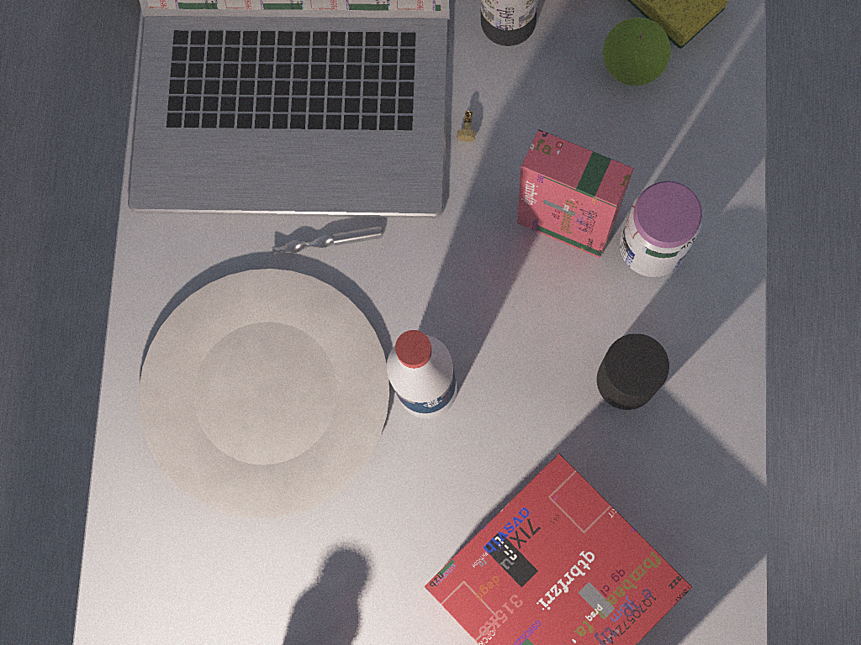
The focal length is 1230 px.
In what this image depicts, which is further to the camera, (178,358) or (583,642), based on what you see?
(178,358)

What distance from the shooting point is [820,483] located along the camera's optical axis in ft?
6.94

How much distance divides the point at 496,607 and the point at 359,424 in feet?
0.77

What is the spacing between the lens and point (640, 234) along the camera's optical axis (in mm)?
1163

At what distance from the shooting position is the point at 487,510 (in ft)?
4.02

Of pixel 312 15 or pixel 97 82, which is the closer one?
pixel 312 15

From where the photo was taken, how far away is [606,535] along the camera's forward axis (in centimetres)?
113.6

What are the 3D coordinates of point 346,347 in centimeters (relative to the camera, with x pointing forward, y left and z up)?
(125.5, 8.5, -2.5)

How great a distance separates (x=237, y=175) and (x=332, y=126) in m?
0.11

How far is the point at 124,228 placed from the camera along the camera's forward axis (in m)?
1.30

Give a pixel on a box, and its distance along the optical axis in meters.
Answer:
(571, 192), 1.114 meters

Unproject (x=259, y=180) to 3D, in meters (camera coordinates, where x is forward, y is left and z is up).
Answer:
(1.295, 0.180, 0.150)

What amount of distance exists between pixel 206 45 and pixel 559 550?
655 mm

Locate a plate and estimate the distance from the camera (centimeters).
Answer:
[264,393], 125.6 centimeters

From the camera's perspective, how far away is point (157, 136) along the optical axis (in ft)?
4.30

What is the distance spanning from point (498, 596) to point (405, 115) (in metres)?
0.51

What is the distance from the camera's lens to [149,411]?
4.096 ft

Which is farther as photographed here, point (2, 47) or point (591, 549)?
point (2, 47)

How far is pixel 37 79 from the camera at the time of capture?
2344 mm
